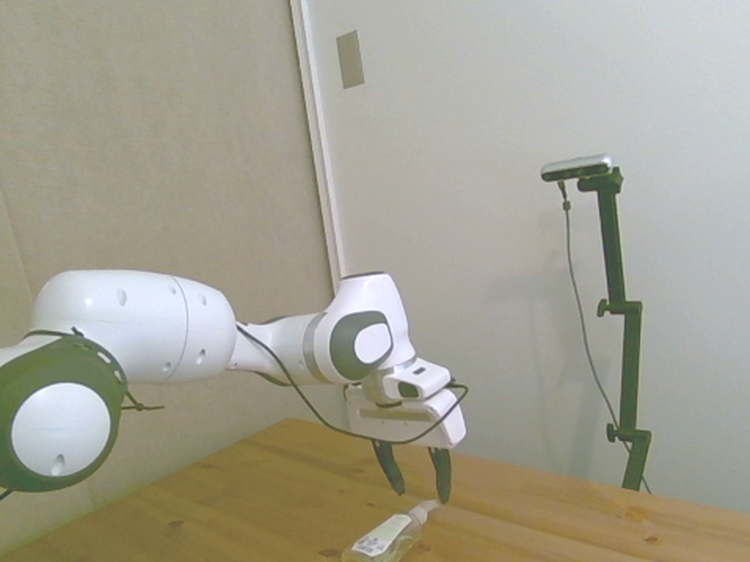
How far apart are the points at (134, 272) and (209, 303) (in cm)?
7.3
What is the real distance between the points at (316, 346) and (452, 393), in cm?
20.5
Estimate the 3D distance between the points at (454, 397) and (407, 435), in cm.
9.4
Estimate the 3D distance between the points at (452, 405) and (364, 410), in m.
0.155
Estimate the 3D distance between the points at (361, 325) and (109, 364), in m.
0.332
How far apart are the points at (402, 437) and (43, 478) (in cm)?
53.0
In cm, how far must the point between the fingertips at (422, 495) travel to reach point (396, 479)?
4.8
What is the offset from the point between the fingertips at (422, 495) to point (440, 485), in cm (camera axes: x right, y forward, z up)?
2.2, -4.8, 2.5
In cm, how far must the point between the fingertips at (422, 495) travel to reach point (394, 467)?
6.0
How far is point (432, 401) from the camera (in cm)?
82.9
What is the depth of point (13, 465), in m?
0.432
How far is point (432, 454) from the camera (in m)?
0.881
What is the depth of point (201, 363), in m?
0.605
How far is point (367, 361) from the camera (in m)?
0.780
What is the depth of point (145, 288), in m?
0.563
